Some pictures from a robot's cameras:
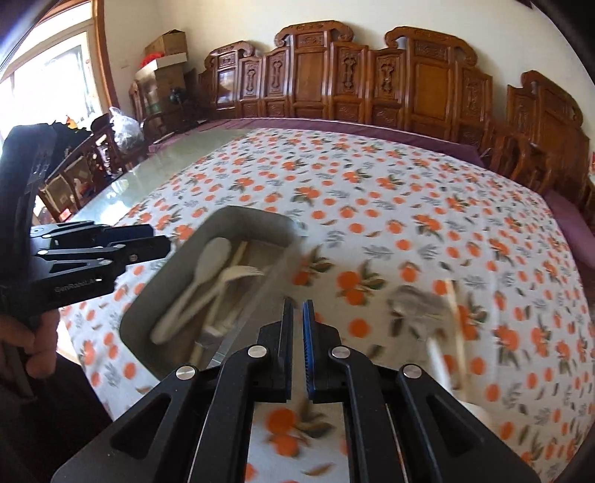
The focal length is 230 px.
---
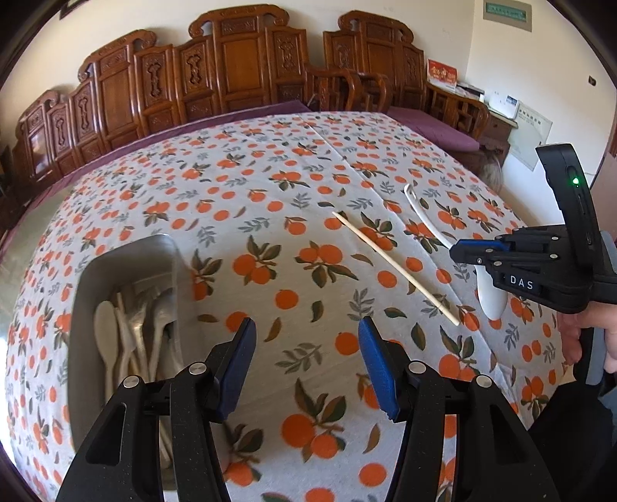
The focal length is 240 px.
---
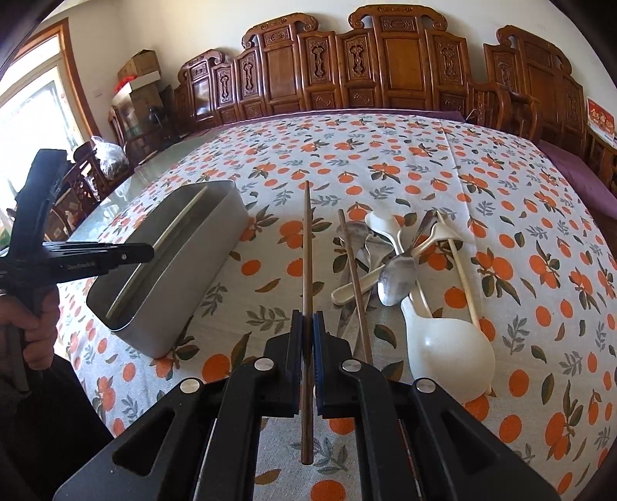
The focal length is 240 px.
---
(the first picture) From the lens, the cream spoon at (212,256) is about 271mm away.
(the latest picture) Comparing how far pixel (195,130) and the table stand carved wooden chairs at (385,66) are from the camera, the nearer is the table stand carved wooden chairs at (385,66).
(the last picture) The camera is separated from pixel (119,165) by 1320mm.
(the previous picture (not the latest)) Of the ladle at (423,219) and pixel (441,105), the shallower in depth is the ladle at (423,219).
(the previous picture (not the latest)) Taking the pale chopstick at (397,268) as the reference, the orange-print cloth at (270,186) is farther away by 93mm.
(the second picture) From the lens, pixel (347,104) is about 690mm away.
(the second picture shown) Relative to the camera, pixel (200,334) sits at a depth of 185mm.
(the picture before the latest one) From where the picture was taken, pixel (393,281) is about 226mm away.
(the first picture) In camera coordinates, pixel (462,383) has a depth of 147mm.
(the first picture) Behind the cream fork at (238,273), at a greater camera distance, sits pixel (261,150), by 321mm.
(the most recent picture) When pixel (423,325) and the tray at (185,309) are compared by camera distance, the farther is the tray at (185,309).
